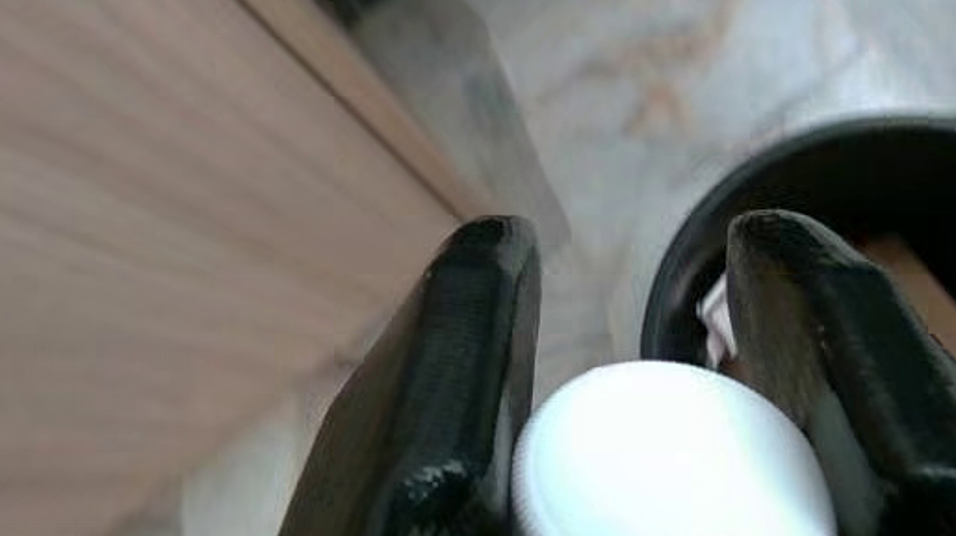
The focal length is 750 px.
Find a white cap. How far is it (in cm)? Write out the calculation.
Pixel: (672, 505)
Opposite edges: (513, 496), (828, 496)
Span in pixels = 828 - 513 = 315 px
Real span ≈ 2.7 cm
Distance = focal length · real span / span in pixels = 750 · 2.7 / 315 = 6.4 cm
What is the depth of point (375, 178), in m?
0.481
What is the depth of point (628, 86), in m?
0.796
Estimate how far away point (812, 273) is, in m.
0.073
